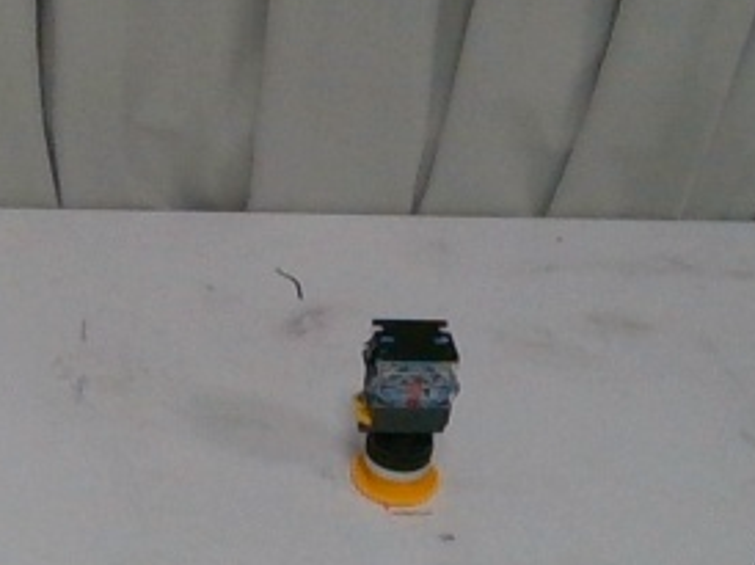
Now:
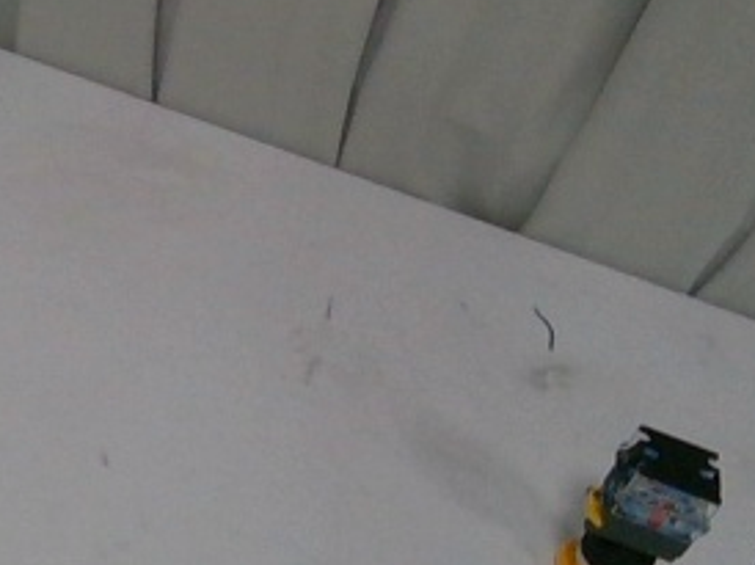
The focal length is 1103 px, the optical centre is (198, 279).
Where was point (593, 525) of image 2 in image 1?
[366, 425]
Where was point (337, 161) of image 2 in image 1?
[58, 201]
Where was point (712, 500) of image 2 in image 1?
[451, 359]
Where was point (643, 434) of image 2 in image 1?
[376, 326]
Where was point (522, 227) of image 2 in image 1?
[246, 204]
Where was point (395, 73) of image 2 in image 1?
[76, 100]
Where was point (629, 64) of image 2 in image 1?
[274, 23]
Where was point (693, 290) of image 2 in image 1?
[413, 209]
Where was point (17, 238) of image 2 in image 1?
out of view
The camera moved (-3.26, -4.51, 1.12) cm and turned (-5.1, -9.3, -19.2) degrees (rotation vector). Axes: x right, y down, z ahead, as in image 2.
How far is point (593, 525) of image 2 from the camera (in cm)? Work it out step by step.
Match in image 1: (366, 425)
Lens distortion: small
Without the rotation = (366, 425) rotated by (5.1, 9.3, 19.2) degrees = (506, 409)
Shift in y = 409 − 525 = -116 px
Pixels from centre = 409 − 279 = 130 px
Depth = (focal length × move down − pixels from centre × move ahead) ÷ shift = (1103 × (-4.51) − 130 × 1.12) ÷ (-116) = (-4974.53 − 145.6) ÷ (-116) = -5120.13 ÷ (-116) = 44.1 cm
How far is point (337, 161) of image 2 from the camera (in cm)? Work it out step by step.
Match in image 1: (58, 201)
Lens distortion: small
Without the rotation = (58, 201) rotated by (5.1, 9.3, 19.2) degrees = (284, 91)
Shift in y = 91 − 161 = -70 px
Pixels from centre = 91 − 279 = -188 px
Depth = (focal length × move down − pixels from centre × move ahead) ÷ shift = (1103 × (-4.51) − (-188) × 1.12) ÷ (-70) = (-4974.53 − (-210.56)) ÷ (-70) = -4763.97 ÷ (-70) = 68.1 cm
